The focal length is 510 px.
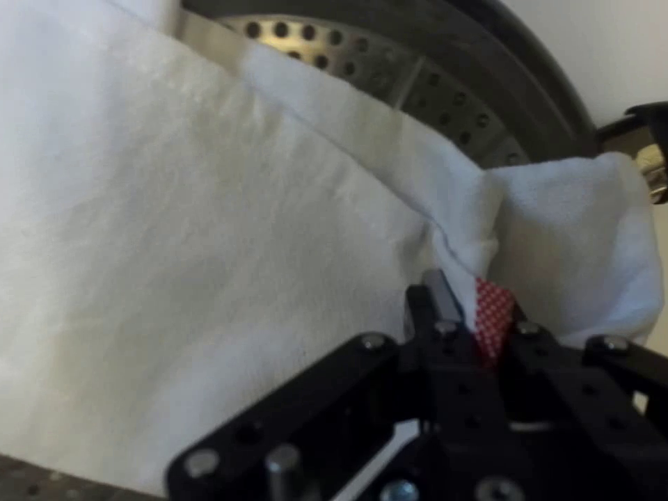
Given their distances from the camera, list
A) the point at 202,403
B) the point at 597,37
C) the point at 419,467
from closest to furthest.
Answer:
1. the point at 419,467
2. the point at 202,403
3. the point at 597,37

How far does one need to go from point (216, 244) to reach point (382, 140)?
0.067m

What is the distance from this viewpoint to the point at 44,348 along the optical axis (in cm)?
16.9

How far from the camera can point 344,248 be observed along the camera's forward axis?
174 millimetres

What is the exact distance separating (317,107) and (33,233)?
4.01 inches

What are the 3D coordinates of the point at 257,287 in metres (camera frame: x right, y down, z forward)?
(-0.026, 0.012, 0.173)

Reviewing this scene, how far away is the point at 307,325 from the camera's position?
0.171 meters

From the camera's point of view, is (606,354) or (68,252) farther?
(68,252)

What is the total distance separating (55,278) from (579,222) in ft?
0.566

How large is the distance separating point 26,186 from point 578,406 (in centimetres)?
17.2

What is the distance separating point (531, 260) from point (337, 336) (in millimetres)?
70

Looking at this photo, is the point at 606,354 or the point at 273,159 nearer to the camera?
the point at 606,354

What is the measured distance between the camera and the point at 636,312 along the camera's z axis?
163 mm

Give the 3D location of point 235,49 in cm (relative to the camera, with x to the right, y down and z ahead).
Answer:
(-3.4, -7.0, 17.9)

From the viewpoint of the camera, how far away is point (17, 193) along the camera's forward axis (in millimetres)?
172

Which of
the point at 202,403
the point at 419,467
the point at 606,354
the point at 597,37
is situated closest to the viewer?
the point at 419,467

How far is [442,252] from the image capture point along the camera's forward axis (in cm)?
16.3

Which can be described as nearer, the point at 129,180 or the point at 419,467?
the point at 419,467

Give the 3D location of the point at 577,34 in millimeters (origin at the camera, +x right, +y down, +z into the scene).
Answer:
(123, -109, 252)

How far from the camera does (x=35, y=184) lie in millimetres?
171

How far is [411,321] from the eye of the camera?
0.143 m

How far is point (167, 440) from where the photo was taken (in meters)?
0.169

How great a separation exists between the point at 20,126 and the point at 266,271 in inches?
3.67
